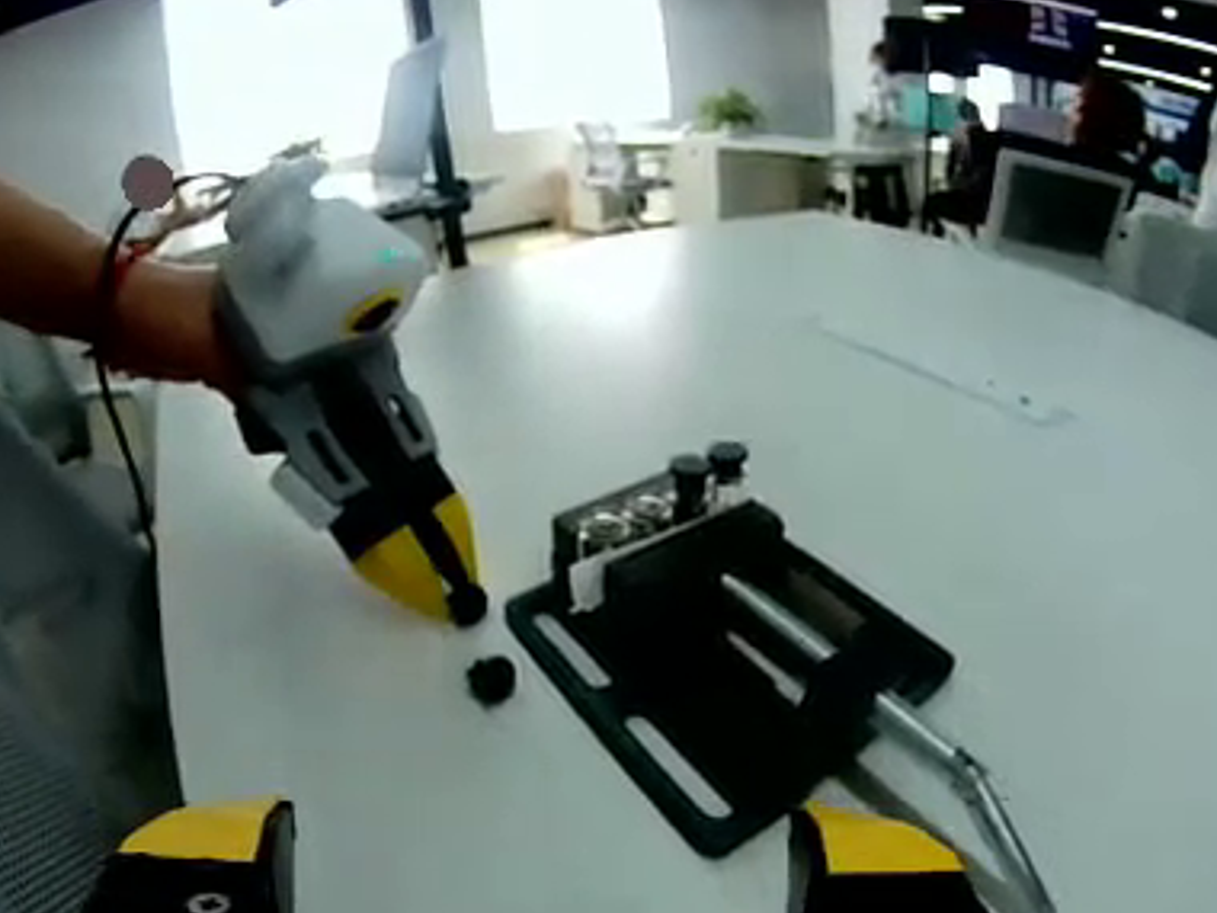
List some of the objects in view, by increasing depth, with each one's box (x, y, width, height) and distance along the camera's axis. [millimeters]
black tray: [506, 503, 448, 356], 252 mm
black knob: [468, 657, 48, 51], 263 mm
black knob: [669, 455, 42, 70], 277 mm
black knob: [708, 439, 41, 45], 285 mm
laptop: [980, 141, 154, 141], 1437 mm
white office desk: [826, 131, 122, 84], 3342 mm
white office desk: [669, 131, 167, 93], 3671 mm
green potted plant: [698, 86, 64, 45], 3966 mm
gray mesh chair: [576, 122, 90, 109], 4271 mm

